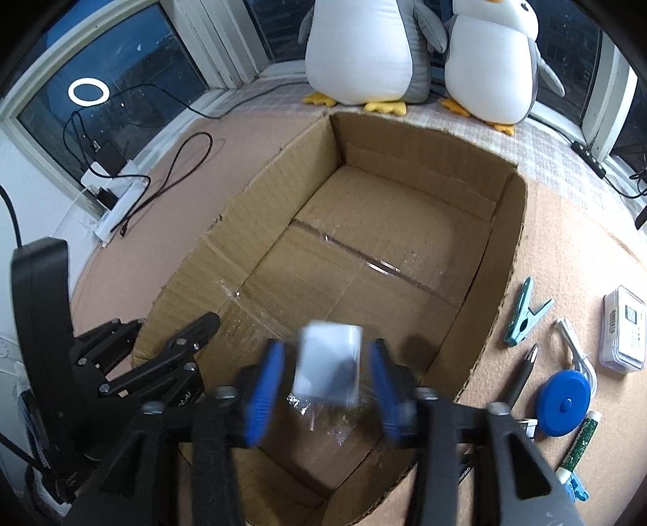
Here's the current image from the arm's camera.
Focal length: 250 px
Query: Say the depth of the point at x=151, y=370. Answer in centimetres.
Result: approx. 10.9 centimetres
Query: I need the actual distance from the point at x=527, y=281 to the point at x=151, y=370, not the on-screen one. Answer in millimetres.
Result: approx. 260 millimetres
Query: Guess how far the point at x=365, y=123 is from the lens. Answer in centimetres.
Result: approx. 17.5 centimetres
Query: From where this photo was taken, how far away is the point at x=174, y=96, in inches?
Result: approx. 14.3 inches
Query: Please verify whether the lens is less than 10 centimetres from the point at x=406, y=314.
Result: nope
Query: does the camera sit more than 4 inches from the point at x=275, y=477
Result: yep
